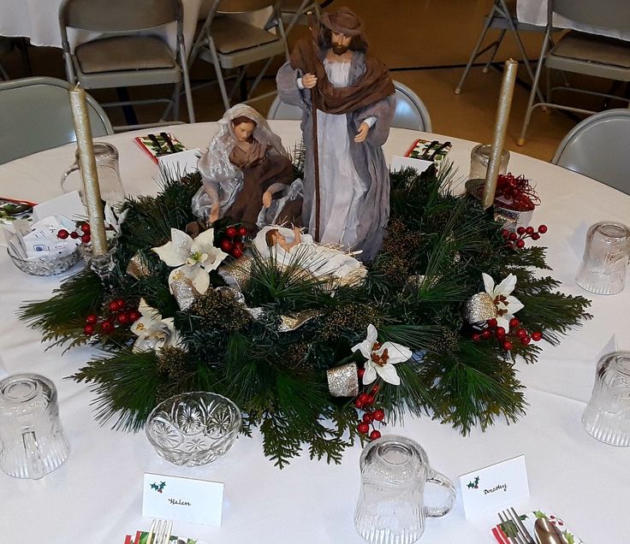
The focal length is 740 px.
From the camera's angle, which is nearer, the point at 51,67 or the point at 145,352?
the point at 145,352

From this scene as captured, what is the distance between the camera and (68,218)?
4.65 feet

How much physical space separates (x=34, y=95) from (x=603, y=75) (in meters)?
2.23

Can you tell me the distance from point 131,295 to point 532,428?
0.64 meters

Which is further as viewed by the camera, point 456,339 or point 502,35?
point 502,35

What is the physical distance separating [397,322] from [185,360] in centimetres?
31

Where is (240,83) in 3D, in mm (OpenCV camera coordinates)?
(-377, -962, 3795)

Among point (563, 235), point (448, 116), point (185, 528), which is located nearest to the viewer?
point (185, 528)

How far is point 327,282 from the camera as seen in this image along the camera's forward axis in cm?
113

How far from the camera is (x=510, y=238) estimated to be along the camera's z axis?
133 centimetres

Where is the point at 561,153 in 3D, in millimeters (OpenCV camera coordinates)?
(629, -302, 1896)

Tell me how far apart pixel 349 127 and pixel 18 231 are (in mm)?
609

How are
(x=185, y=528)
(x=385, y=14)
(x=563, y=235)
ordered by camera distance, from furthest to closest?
(x=385, y=14)
(x=563, y=235)
(x=185, y=528)

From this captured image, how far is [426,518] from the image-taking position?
0.92m

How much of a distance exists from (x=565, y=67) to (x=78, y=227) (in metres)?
2.40

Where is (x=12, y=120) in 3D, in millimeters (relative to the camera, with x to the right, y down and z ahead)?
(-770, -387, 1896)

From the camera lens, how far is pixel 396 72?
421 centimetres

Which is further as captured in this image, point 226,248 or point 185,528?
point 226,248

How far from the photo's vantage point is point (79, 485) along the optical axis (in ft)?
3.09

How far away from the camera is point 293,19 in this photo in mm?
3514

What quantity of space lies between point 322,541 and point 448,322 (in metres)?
0.40

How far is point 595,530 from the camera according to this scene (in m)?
0.92

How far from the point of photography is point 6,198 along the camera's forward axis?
155cm
